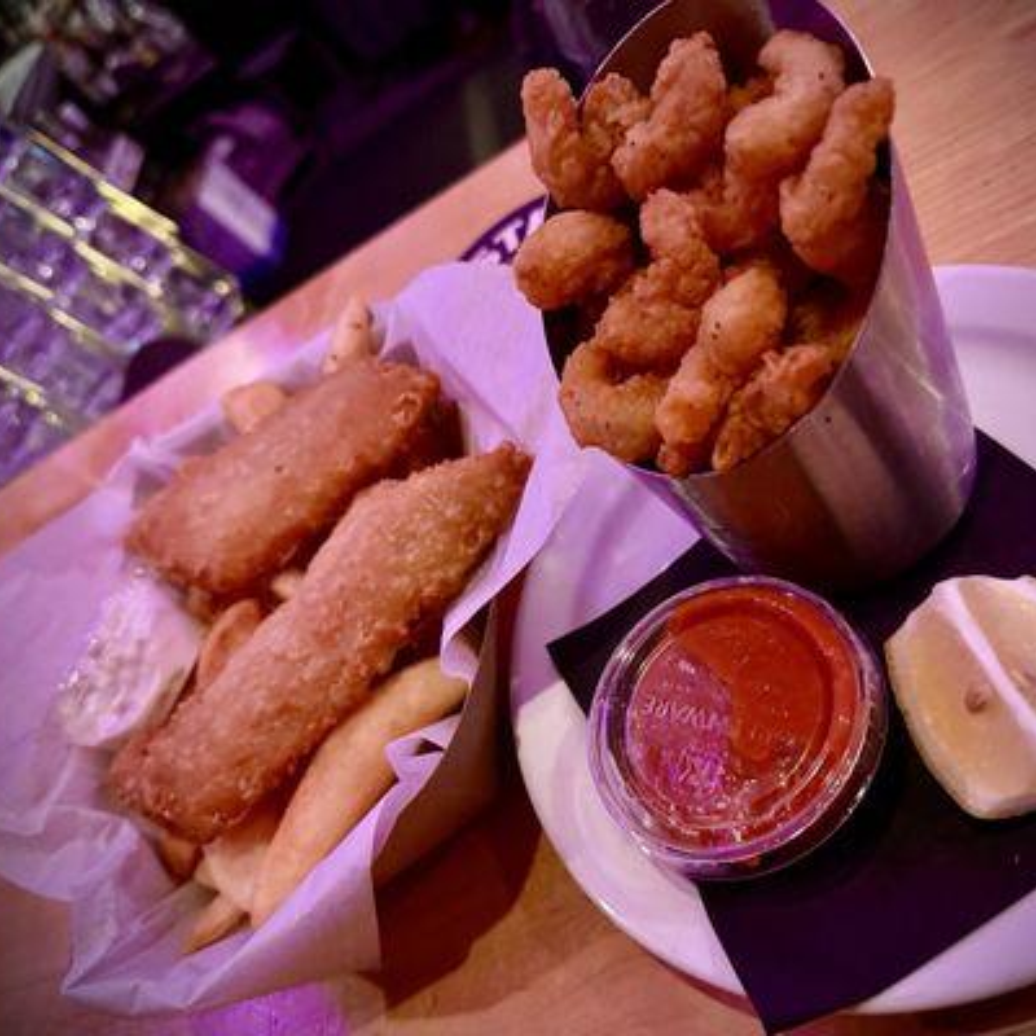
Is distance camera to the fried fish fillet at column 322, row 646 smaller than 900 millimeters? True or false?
True.
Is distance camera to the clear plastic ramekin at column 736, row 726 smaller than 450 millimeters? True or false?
True.
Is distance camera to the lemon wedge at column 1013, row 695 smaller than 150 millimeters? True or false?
False.
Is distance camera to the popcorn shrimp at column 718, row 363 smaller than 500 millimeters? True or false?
True.
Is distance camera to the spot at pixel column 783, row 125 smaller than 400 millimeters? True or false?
True.
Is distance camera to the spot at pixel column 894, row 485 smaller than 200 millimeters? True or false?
False.
